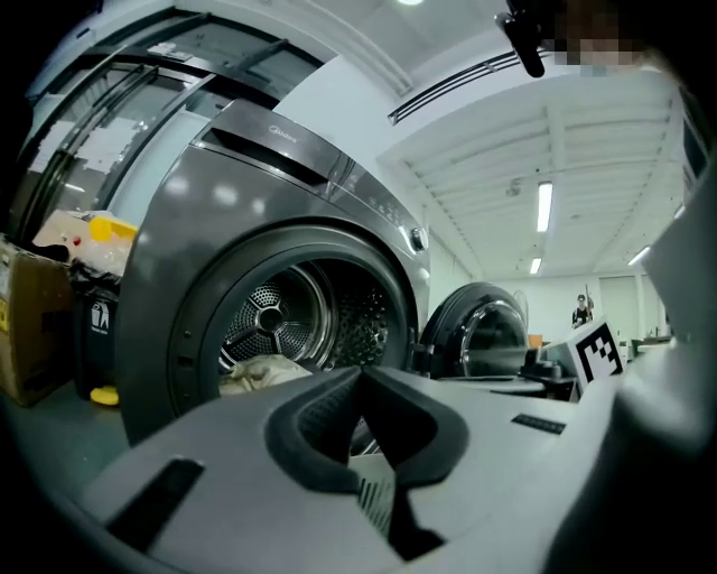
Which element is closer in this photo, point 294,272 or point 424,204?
point 294,272

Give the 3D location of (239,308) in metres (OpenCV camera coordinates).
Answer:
(-0.137, 0.027, 0.169)

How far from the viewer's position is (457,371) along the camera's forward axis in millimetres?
340

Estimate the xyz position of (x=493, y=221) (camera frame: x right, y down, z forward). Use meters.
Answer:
(2.543, -1.216, 2.594)

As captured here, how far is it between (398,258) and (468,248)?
4.438m

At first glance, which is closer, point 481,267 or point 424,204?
point 424,204

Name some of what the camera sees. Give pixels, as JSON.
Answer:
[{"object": "basket", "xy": [375, 498]}]

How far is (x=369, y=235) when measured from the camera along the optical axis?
0.299 metres

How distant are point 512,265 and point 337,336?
565.2 centimetres

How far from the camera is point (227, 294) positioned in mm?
158

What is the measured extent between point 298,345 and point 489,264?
5567 millimetres

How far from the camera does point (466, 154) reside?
1566 mm

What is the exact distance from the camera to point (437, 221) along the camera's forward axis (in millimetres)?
2792

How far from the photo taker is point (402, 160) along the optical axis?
1934mm

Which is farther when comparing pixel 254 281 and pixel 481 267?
pixel 481 267

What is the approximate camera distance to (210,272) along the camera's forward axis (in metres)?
0.145

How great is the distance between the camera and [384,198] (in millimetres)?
332

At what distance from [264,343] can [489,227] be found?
3.946 meters
